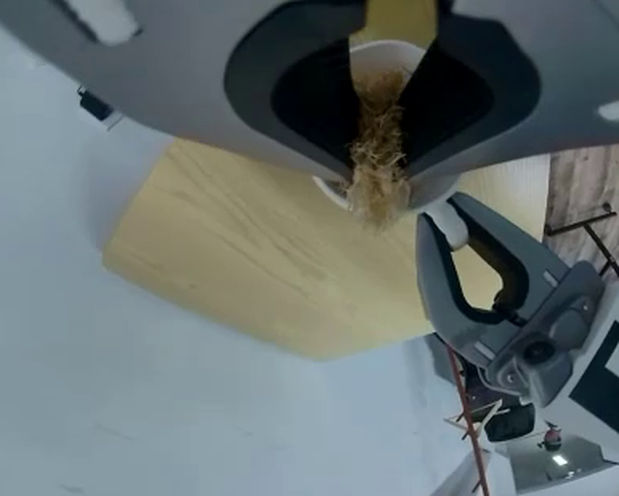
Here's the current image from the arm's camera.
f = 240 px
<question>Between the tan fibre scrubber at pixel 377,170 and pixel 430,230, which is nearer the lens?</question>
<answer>the tan fibre scrubber at pixel 377,170</answer>
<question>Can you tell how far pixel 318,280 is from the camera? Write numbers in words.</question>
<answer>fifteen inches</answer>
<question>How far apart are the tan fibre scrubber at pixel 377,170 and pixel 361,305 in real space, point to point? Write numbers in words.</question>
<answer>fourteen inches</answer>
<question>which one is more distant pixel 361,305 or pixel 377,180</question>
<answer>pixel 361,305</answer>
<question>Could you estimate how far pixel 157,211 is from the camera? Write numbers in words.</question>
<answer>twelve inches</answer>
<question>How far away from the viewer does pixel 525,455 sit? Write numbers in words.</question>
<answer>sixty-five inches</answer>
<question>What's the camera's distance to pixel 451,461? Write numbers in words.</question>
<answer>forty inches</answer>
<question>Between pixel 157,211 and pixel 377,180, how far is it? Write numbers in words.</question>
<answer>twelve inches</answer>
